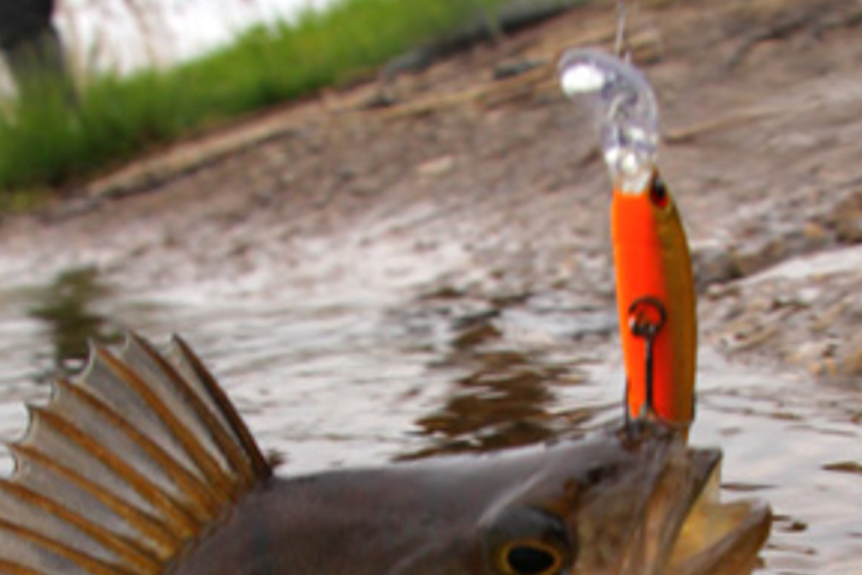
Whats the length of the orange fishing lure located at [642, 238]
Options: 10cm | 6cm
6cm
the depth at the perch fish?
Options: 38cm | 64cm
38cm
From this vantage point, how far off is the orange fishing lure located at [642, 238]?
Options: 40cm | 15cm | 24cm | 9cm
40cm
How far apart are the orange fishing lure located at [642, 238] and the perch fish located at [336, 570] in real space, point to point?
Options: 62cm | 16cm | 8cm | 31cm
8cm
